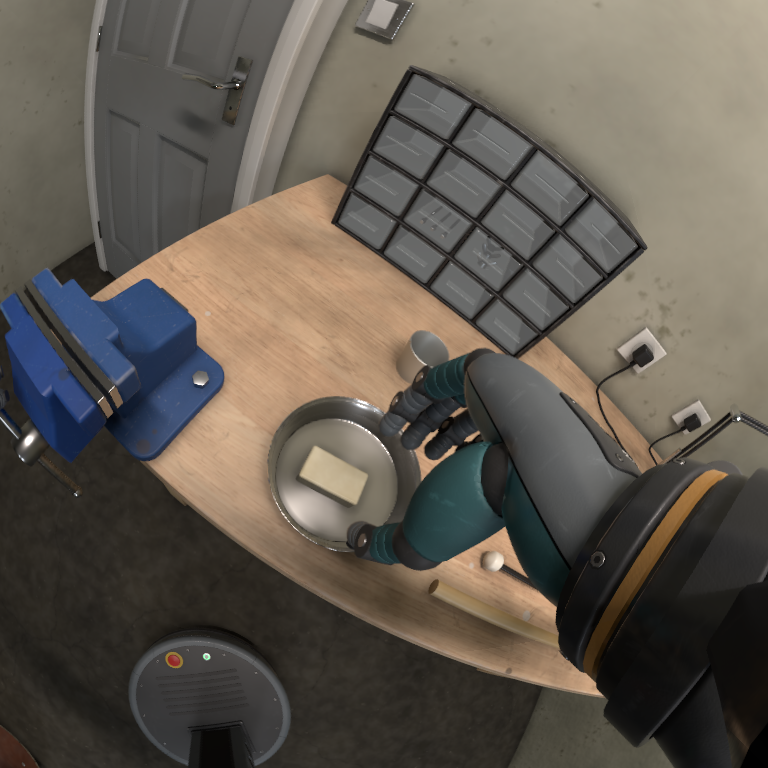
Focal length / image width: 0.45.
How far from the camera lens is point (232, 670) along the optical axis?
0.612m

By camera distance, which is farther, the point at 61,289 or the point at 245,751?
the point at 245,751

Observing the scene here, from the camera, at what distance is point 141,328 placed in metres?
0.244

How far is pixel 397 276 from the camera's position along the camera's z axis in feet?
1.795

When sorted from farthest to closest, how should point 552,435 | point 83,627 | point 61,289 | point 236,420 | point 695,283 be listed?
point 83,627 → point 695,283 → point 236,420 → point 61,289 → point 552,435

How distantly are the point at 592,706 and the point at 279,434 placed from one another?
66.27 inches

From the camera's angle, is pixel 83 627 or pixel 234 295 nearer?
pixel 234 295

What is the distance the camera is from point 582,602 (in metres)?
0.050

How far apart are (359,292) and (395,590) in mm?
389

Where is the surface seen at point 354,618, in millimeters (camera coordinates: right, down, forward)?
(-102, 813, 1007)

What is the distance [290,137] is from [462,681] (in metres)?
1.851

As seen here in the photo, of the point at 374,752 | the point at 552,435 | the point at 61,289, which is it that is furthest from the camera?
the point at 374,752

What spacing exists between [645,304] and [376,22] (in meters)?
0.721

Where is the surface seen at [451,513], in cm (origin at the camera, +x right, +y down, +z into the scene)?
(2.0, 3.8, 9.6)

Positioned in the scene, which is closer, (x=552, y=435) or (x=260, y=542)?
(x=552, y=435)

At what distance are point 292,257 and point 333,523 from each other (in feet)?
1.195

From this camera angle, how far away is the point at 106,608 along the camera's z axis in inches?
26.15

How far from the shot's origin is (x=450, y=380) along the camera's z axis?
0.504ft

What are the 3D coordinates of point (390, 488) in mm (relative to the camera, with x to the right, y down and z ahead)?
(7, 108, 347)

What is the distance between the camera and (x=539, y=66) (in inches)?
13.52

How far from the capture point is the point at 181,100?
0.508 m

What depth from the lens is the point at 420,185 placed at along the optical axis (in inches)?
17.33

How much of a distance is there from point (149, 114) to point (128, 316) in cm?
81.1
